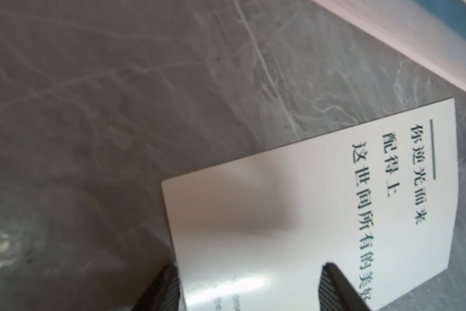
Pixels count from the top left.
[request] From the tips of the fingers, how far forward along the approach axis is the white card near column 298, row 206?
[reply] about 0.9 inches
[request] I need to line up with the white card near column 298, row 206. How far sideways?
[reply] 0.7 inches to the right
